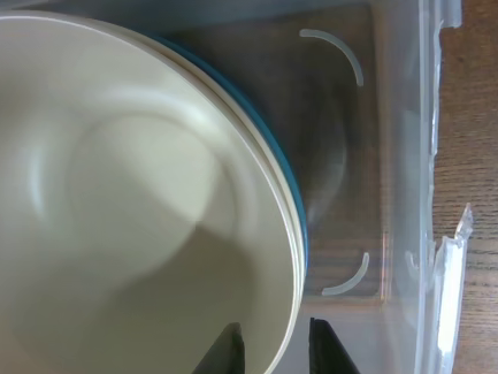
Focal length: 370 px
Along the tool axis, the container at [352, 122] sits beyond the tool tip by 11.7 cm.
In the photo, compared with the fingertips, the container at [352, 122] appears higher.
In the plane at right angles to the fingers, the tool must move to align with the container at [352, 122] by 4.3 cm right and 3.1 cm up.
